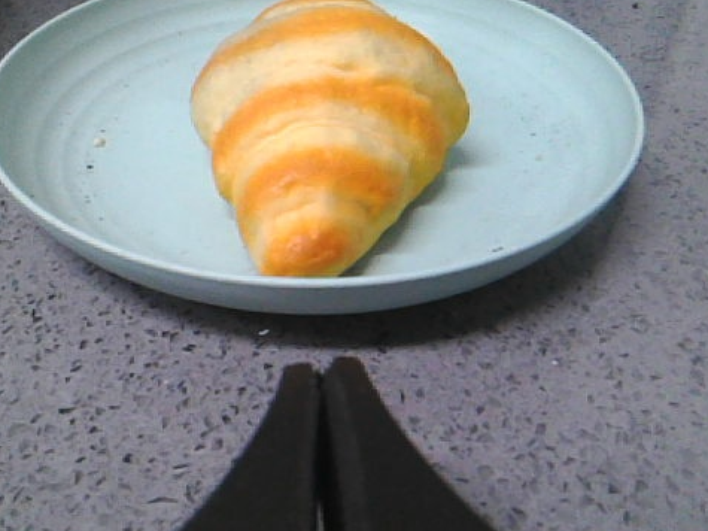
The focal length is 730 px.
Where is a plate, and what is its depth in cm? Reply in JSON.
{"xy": [87, 133], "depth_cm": 25.1}
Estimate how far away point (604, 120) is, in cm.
23.4
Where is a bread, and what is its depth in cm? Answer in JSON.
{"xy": [328, 111], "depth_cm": 19.5}
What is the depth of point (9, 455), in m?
0.157
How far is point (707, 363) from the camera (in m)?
0.181
